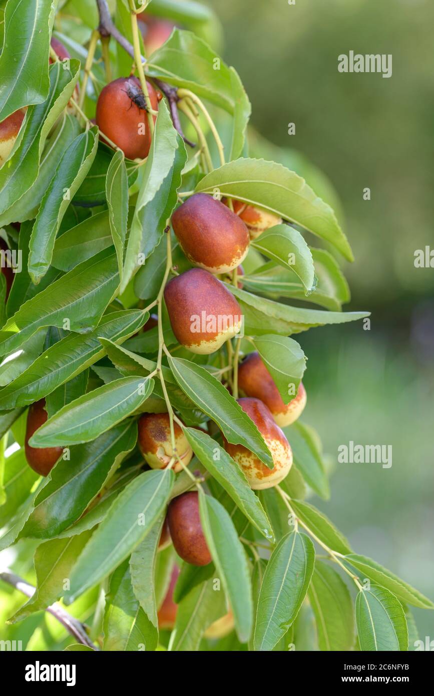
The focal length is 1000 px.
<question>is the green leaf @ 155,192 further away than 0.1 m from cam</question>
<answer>Yes</answer>
